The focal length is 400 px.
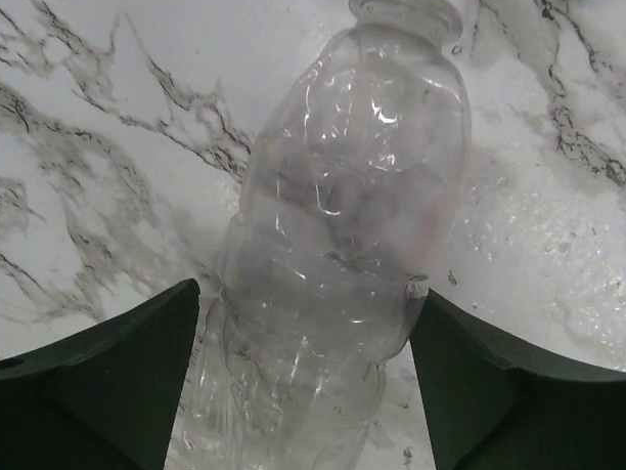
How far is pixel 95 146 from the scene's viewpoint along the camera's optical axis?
0.159 metres

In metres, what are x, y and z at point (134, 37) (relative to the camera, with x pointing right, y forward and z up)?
(-0.065, 0.147, 0.072)

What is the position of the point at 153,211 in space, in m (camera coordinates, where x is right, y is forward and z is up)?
(-0.064, 0.162, 0.009)

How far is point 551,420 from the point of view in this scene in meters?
0.057

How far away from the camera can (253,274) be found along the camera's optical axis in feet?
0.460

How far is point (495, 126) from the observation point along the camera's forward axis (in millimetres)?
137

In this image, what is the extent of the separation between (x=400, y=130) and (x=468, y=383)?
0.082 m

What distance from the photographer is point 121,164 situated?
0.160 meters

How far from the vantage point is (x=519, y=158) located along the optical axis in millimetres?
138

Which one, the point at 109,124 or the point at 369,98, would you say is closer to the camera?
the point at 369,98

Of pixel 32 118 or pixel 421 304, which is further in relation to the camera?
pixel 32 118

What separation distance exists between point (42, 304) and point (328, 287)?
0.137 metres

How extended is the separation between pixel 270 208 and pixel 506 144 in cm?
8.5

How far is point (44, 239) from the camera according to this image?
0.566 feet

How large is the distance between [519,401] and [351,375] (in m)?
0.088

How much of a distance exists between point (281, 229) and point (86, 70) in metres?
0.098

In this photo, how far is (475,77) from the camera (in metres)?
0.134

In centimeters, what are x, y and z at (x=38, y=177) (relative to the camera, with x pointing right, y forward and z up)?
(-11.4, 16.6, 2.4)

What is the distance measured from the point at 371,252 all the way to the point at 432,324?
34 mm

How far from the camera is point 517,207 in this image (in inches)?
5.59

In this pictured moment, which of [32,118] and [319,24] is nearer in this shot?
[319,24]
